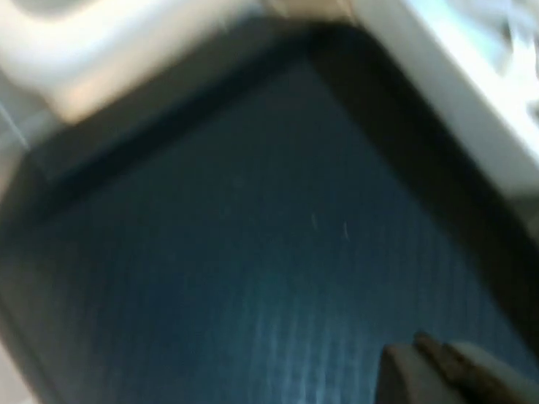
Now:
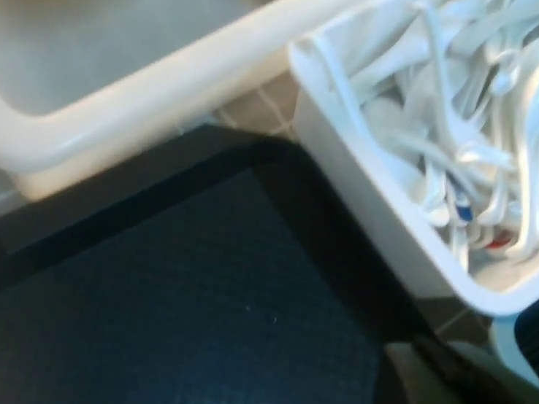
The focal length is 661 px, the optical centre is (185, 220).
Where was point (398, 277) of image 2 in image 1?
[485, 169]
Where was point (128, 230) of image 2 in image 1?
[176, 144]
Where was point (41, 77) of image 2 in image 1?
out of view
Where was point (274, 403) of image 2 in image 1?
[350, 318]
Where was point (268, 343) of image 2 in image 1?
[339, 254]
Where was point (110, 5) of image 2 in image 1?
out of view
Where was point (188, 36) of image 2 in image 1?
out of view
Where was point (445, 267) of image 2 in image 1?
out of view
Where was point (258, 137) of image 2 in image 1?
[313, 24]
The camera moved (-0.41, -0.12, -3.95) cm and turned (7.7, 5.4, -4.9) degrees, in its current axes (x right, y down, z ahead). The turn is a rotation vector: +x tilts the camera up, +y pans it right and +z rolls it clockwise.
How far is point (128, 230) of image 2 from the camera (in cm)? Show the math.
Match in image 1: (176, 144)
Lens distortion: small
Without the rotation = (176, 144) rotated by (-7.7, -5.4, 4.9) degrees = (116, 230)
Disparity in x = 116 − 128 = -12 px
Pixels from centre = 116 − 185 = -69 px
Depth = (focal length × move right − pixels from centre × move ahead) / disparity = (661 × (-0.41) − (-69) × (-3.95)) / (-12) = (-271.01 − 272.55) / (-12) = -543.56 / (-12) = 45.3 cm
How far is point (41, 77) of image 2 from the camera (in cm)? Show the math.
Match in image 1: out of view, so can't triangulate
Depth by eye ≈ 49.2 cm
